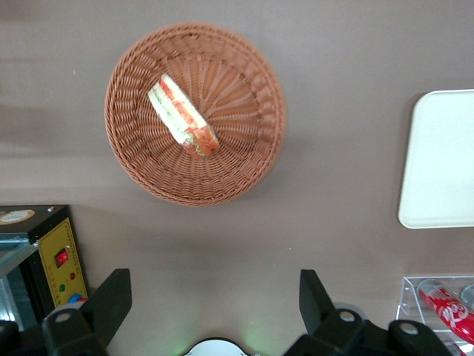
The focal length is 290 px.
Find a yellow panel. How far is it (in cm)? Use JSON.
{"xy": [59, 259], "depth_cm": 54.1}
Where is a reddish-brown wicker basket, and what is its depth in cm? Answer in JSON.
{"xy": [244, 155], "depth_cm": 52.4}
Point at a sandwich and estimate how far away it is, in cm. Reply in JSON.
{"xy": [183, 117], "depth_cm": 41.3}
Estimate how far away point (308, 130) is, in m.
0.53
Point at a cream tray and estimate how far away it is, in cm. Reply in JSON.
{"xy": [444, 159], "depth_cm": 54.0}
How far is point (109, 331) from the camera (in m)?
0.12
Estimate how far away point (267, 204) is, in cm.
57.1
